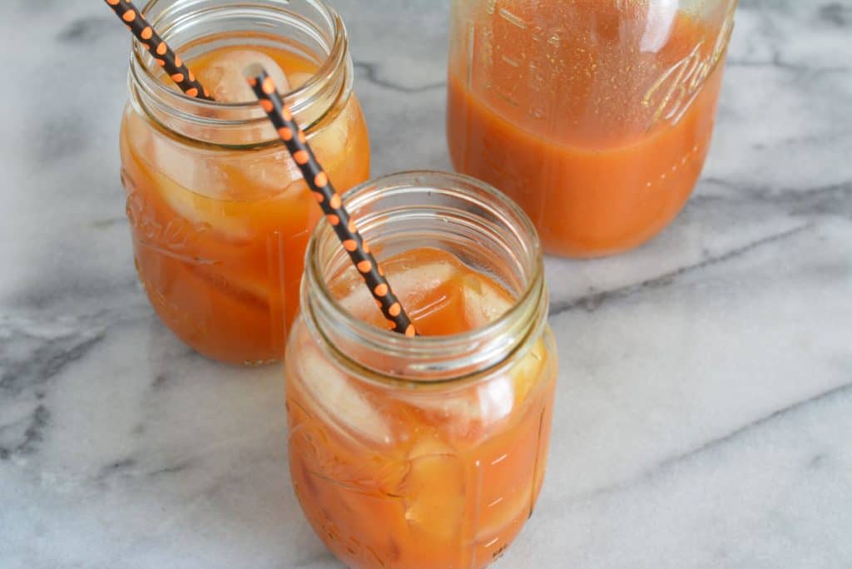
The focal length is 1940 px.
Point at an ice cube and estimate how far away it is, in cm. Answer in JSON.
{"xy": [401, 285], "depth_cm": 59.8}
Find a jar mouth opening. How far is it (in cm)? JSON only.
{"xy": [431, 346], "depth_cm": 54.3}
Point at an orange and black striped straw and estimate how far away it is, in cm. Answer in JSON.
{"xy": [329, 200], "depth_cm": 53.5}
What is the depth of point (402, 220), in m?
0.603
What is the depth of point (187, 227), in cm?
62.1
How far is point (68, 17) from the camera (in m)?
0.794
